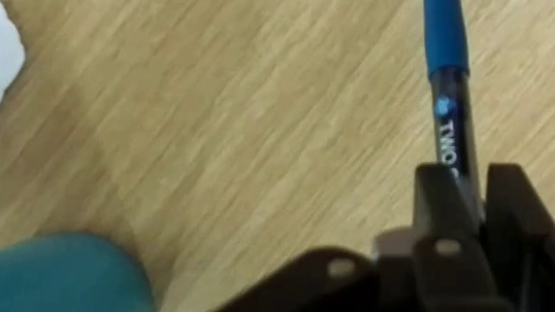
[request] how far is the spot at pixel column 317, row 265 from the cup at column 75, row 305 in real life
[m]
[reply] ~0.131 m
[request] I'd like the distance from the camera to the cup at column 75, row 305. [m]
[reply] ~0.231 m
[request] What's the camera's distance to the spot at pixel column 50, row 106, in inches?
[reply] ~11.2 in
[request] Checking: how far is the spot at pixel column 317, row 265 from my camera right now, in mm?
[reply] ~121 mm
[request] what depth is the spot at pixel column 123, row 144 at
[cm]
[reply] ~28.5 cm
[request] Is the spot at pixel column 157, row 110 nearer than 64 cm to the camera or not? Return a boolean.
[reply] true
